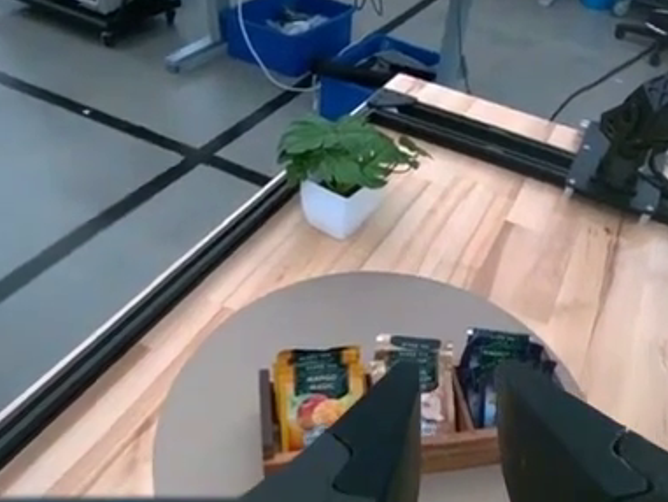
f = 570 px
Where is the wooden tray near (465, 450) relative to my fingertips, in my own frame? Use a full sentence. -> In the tool frame, the wooden tray near (465, 450) is offset from the fingertips by 0.03 metres right, 0.22 metres down and 0.28 metres forward.
